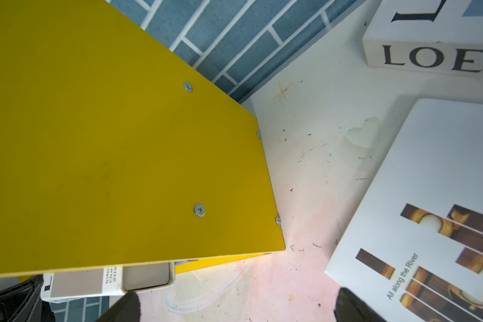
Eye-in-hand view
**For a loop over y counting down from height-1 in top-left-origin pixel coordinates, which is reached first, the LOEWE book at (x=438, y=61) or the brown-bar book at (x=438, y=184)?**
the brown-bar book

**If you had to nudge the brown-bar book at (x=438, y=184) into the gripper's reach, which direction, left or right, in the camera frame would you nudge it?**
left

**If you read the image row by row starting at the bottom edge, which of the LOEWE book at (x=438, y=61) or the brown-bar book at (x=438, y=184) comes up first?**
the brown-bar book

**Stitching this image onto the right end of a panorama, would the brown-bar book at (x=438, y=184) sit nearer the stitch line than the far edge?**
no

